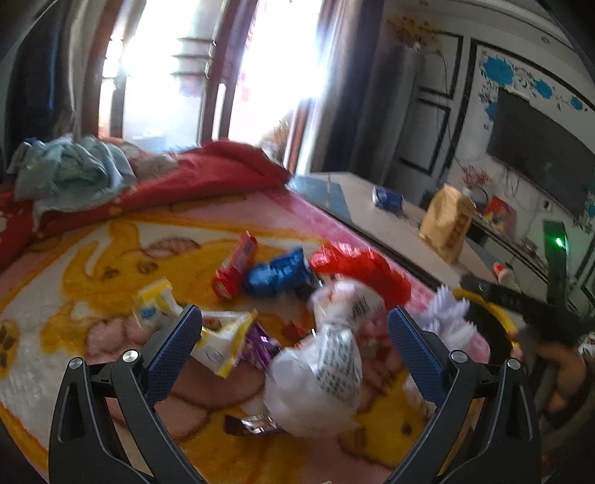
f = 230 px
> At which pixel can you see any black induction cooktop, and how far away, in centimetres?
not visible
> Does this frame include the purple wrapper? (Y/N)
Y
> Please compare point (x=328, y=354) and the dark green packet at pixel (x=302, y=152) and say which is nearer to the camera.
no dark green packet visible
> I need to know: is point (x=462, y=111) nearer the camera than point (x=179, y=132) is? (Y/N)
N
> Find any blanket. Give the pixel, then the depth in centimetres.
(x=111, y=260), 23 cm
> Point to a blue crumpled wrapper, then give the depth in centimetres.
(x=278, y=273), 25 cm
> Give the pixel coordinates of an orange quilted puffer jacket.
not in view
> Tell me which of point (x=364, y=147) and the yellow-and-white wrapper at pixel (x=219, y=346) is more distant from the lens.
point (x=364, y=147)
